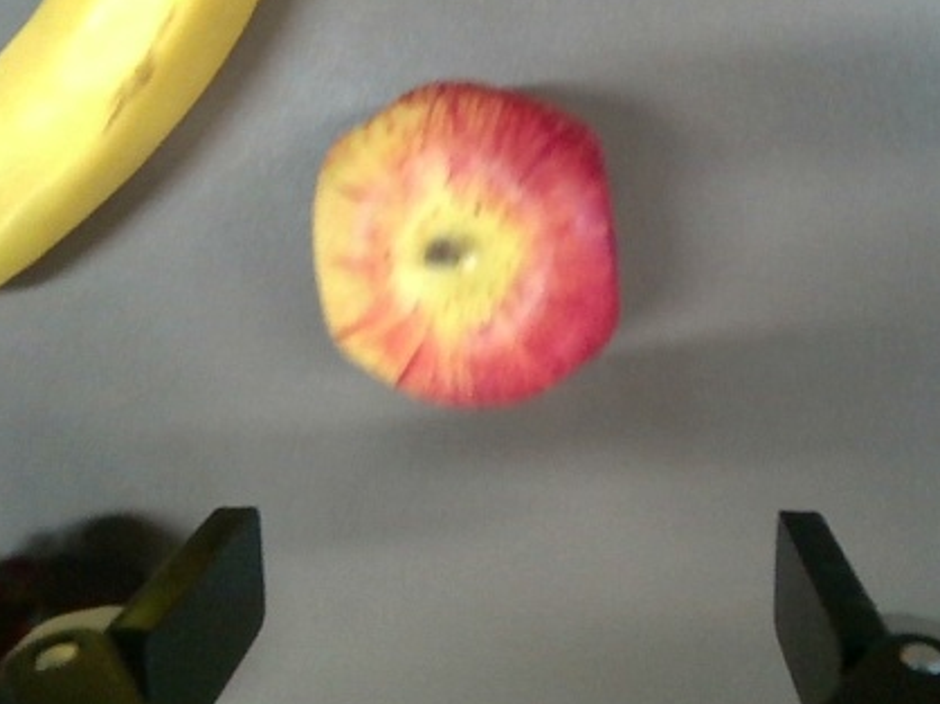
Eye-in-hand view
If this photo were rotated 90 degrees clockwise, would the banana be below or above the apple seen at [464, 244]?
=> above
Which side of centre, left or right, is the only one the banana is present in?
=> left
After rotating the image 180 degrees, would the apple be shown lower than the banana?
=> no
